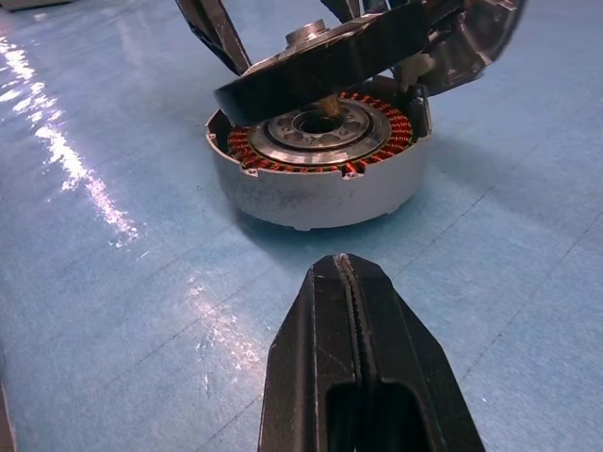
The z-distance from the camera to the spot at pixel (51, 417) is 4.6 in.
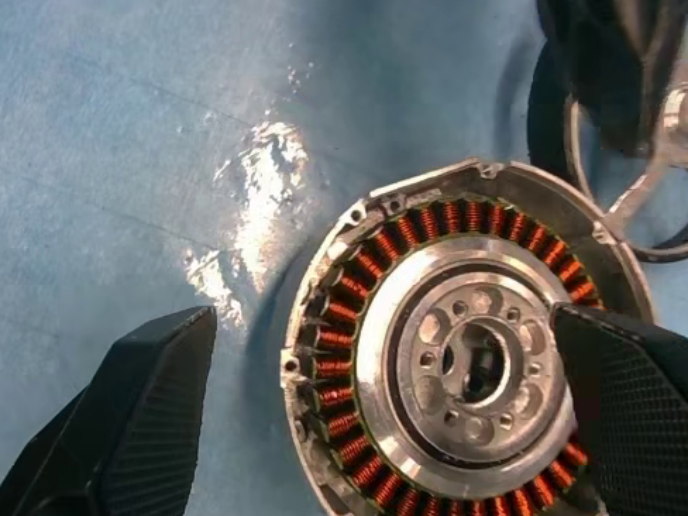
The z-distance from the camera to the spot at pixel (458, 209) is 5.3 in.
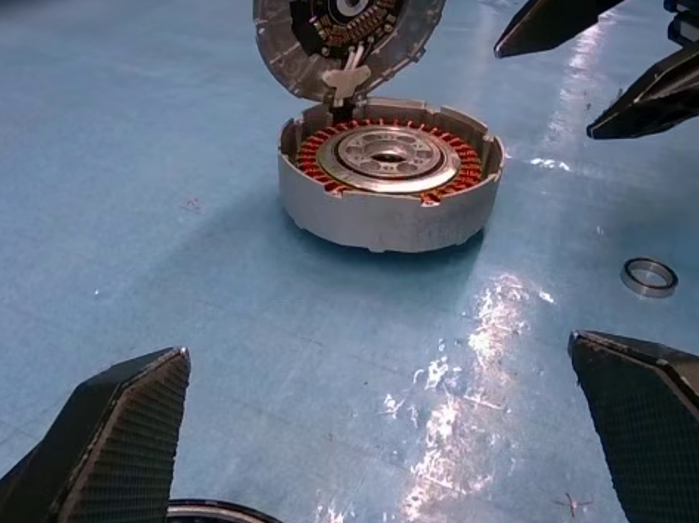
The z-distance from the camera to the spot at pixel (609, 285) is 8.7 in.
